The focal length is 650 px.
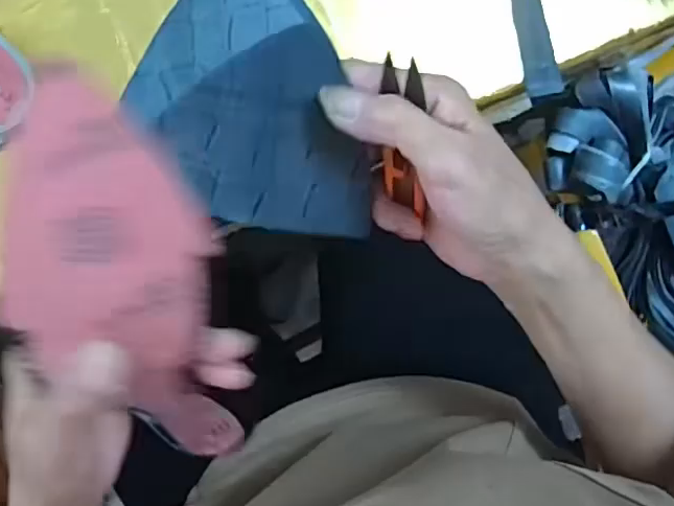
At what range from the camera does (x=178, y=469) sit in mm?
470

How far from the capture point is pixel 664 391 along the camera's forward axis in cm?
31.2

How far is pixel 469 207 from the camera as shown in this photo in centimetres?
26.4

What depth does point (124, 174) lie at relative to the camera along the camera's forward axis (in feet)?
0.672

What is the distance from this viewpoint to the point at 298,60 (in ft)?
0.852

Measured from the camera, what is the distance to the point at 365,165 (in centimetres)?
30.2

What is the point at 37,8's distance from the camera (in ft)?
1.159

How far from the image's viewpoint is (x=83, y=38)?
355 millimetres
